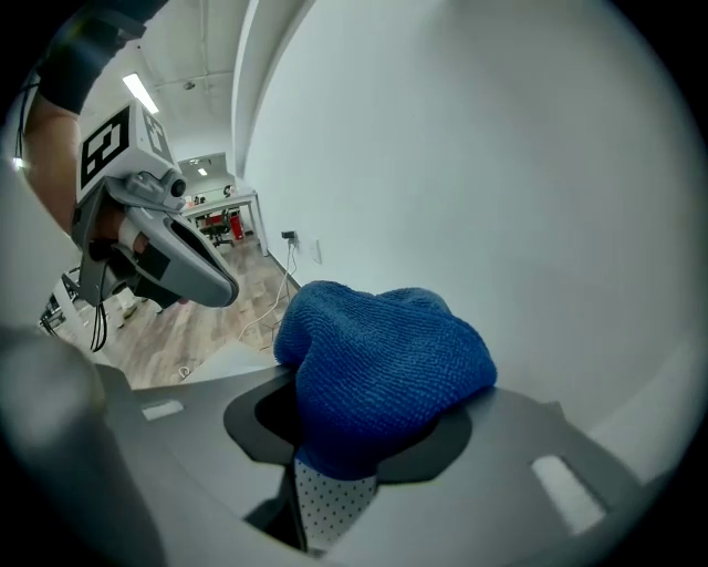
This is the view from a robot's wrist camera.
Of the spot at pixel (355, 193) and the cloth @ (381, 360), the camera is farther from the spot at pixel (355, 193).
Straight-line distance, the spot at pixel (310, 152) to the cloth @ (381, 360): 59.6 centimeters.
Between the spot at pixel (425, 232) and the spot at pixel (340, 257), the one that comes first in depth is the spot at pixel (425, 232).
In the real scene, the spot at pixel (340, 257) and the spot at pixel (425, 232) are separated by 28.5 centimeters, point to point.
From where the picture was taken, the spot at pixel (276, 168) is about 76.9 centimeters away.
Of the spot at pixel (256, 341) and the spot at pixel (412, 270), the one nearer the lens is the spot at pixel (412, 270).
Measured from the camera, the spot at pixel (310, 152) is 44.2 centimeters away.
